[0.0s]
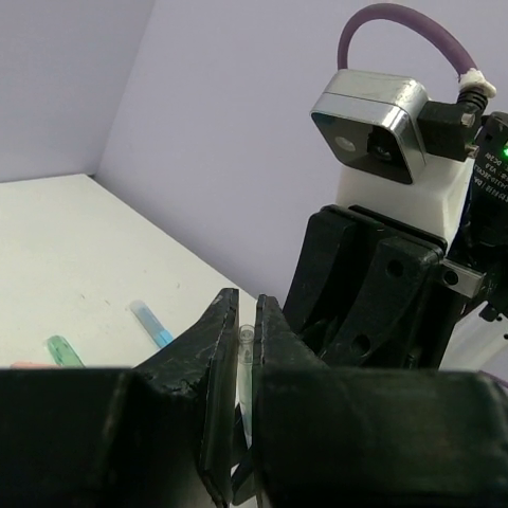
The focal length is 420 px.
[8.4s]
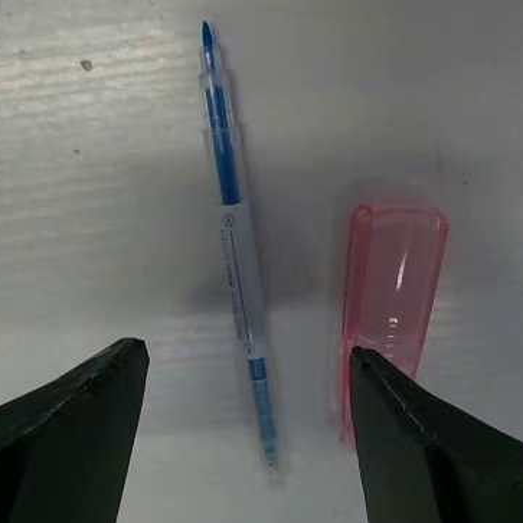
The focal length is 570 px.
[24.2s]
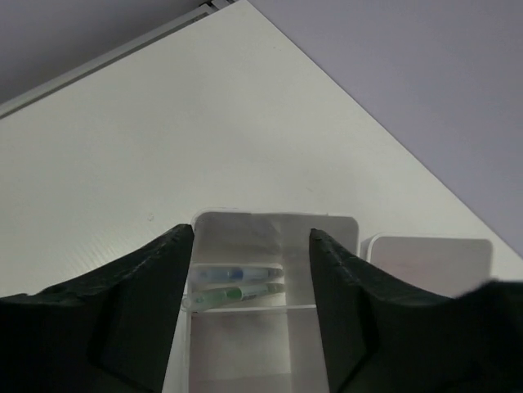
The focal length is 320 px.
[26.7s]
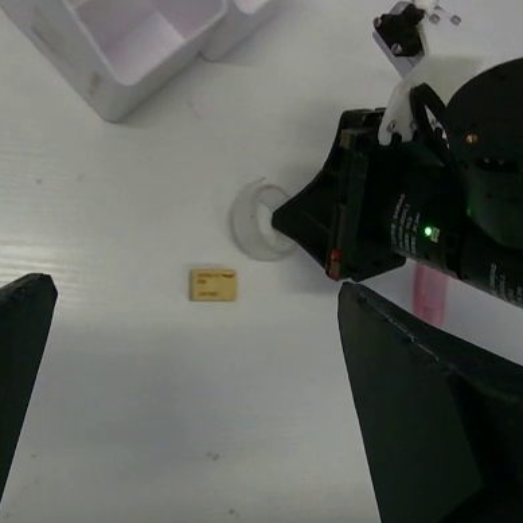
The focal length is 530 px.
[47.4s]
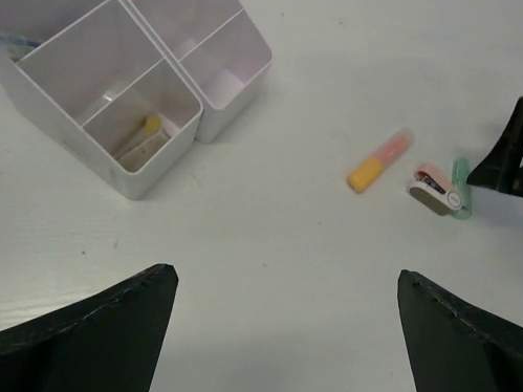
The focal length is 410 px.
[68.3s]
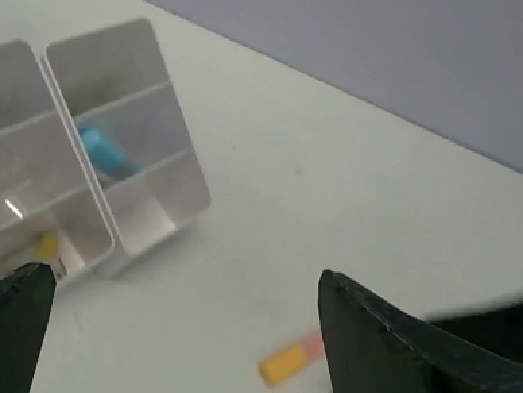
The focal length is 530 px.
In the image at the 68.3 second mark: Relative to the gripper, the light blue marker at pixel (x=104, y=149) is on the left.
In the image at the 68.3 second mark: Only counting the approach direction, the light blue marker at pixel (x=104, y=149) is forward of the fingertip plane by 20.4 cm.
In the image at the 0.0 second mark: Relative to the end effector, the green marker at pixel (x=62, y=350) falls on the left.
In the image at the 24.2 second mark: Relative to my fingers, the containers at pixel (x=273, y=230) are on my right.
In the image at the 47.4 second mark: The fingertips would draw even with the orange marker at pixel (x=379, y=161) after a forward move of 28.7 cm.
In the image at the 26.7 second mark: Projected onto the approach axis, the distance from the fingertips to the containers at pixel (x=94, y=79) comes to 19.7 cm.
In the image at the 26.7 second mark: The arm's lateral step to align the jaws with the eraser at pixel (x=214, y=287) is 0.5 cm to the right.
